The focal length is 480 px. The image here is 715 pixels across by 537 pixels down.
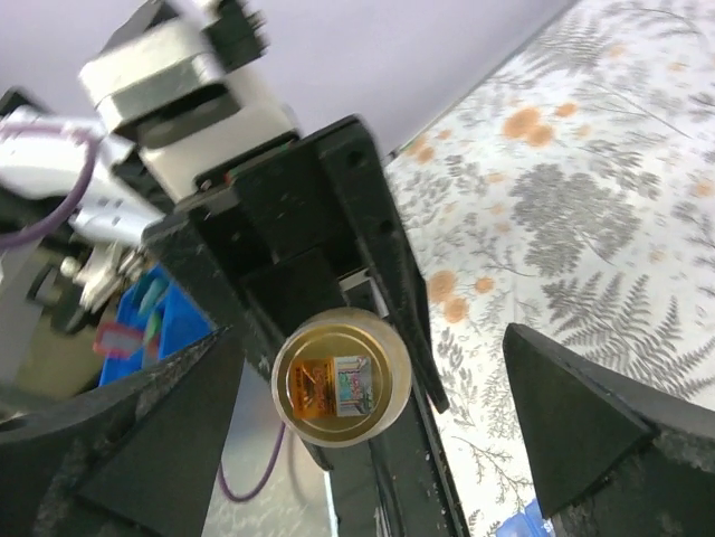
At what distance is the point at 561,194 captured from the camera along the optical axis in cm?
48.0

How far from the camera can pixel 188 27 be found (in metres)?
0.155

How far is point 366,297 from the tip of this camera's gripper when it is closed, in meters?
0.107

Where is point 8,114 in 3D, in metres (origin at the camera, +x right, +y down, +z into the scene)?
(-0.304, -0.134, 0.430)

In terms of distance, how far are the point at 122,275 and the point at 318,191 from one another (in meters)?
1.298

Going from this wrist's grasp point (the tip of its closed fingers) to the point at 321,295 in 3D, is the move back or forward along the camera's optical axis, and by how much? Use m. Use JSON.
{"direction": "forward", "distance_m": 0.096}

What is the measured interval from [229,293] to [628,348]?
31.6 centimetres

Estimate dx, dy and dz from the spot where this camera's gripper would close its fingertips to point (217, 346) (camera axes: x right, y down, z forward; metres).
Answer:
(-0.042, 0.000, -0.021)

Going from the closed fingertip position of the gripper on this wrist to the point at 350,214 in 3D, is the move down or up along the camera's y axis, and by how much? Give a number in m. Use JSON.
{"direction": "up", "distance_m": 0.042}

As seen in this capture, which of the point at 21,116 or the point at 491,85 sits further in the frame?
the point at 491,85

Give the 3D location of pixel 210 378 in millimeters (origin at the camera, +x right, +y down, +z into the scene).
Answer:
(-37, 28, 122)

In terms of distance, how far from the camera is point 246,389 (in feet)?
2.265

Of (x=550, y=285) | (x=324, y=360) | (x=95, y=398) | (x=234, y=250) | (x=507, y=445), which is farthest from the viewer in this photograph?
(x=550, y=285)

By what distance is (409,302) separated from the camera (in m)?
0.206

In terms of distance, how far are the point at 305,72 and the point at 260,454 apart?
52.5 cm

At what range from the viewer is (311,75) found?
0.705 meters

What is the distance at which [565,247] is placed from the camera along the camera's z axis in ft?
1.470

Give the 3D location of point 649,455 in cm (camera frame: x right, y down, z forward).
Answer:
(4.3, 2.8, 6.9)

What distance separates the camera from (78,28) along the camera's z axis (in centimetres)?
60.8

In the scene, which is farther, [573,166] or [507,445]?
[573,166]

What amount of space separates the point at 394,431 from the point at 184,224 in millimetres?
356

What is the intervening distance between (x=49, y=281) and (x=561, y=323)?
2109 mm

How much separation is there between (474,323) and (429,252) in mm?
123

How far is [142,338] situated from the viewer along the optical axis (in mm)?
888

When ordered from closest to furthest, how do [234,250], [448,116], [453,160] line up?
[234,250] → [453,160] → [448,116]

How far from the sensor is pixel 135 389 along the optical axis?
94 millimetres

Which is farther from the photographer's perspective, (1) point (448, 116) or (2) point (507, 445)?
(1) point (448, 116)
